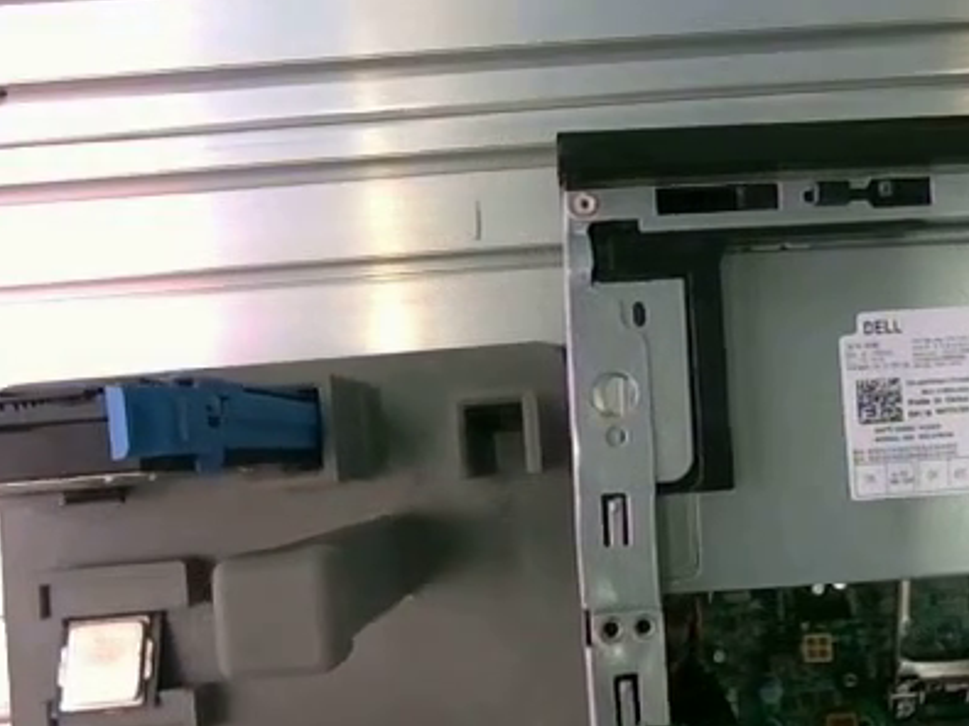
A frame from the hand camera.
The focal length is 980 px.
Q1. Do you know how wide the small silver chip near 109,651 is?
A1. 1.3 in

